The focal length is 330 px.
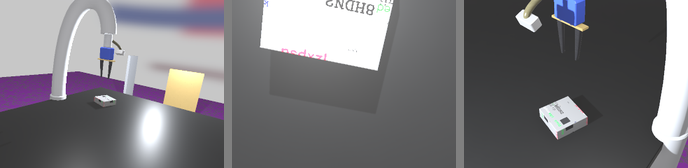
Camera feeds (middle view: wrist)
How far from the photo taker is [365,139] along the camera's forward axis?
0.33 m

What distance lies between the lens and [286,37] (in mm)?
263

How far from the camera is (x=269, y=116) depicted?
32.8 centimetres

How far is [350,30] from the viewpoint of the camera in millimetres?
257

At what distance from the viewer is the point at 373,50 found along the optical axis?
0.858 ft

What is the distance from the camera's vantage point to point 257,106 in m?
0.33

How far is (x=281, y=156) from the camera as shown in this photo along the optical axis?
345mm

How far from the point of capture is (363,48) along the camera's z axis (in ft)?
0.86
